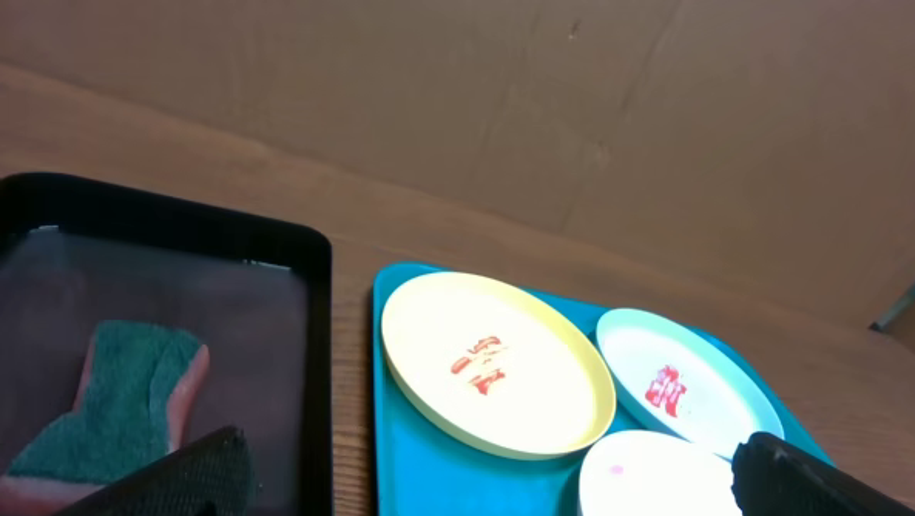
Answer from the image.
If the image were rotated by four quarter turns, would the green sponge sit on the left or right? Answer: Left.
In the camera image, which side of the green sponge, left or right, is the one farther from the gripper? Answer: Left.
